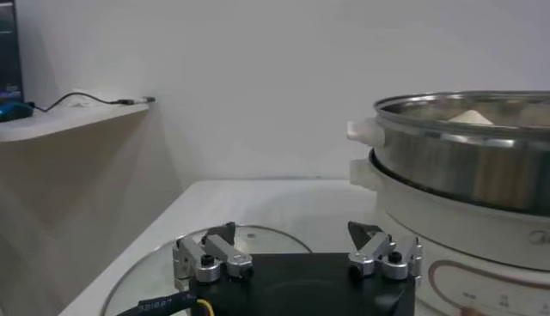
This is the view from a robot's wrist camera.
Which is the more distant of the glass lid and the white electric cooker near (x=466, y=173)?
The more distant is the glass lid.
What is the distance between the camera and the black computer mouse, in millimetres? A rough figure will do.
Depth: 484 mm.
